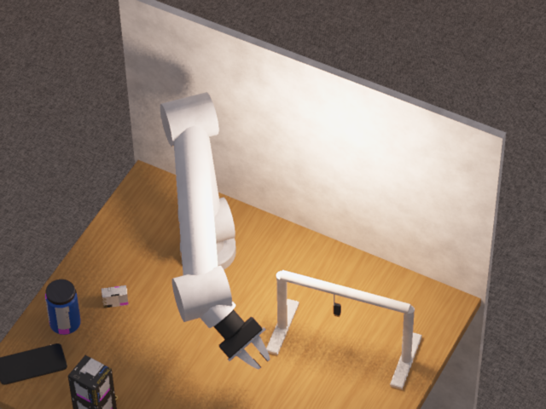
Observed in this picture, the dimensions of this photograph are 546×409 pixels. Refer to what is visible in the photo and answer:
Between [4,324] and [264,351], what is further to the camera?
[4,324]

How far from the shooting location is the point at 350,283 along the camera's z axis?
5118 millimetres

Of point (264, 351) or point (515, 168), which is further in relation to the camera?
point (515, 168)

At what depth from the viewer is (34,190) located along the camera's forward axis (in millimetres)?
6280

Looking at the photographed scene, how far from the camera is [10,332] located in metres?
5.038

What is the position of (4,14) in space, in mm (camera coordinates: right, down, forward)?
(-861, -612, 6750)

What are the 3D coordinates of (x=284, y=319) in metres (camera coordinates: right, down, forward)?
(0.027, 0.274, 4.990)

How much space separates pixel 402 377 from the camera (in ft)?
16.155

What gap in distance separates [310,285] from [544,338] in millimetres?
1273

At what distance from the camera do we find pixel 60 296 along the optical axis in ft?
16.199

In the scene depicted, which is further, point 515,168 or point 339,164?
point 515,168

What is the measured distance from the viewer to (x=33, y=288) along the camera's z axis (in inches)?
238.06

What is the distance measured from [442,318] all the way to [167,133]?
2.609 ft

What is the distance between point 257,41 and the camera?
4819mm

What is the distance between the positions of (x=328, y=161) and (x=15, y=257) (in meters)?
1.453

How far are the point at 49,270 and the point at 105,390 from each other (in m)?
1.363

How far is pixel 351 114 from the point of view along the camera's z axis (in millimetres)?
4821
